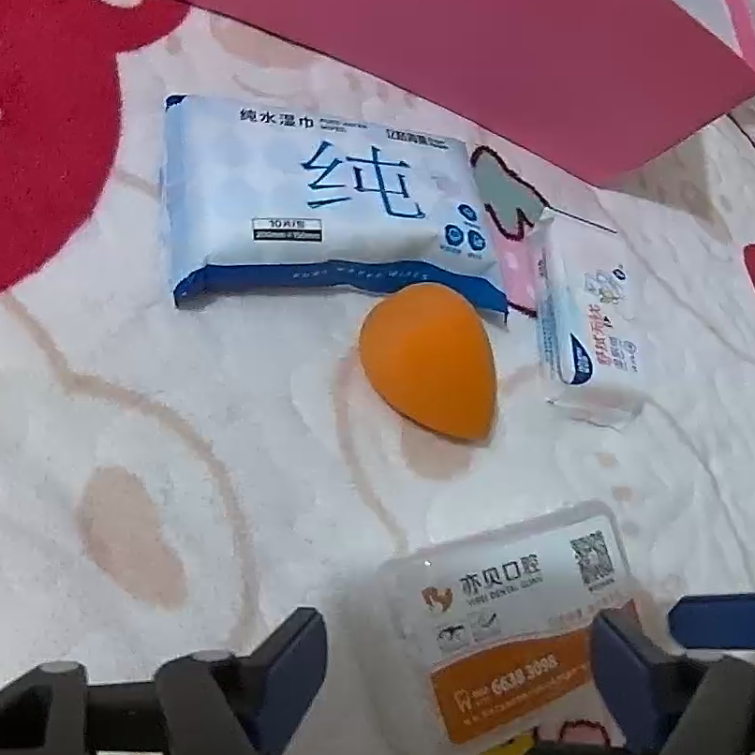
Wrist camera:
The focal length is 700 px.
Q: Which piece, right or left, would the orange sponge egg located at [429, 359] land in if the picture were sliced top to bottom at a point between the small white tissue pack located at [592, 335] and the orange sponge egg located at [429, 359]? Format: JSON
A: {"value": "left"}
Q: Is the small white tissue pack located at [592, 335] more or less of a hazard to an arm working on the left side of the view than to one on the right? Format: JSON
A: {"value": "less"}
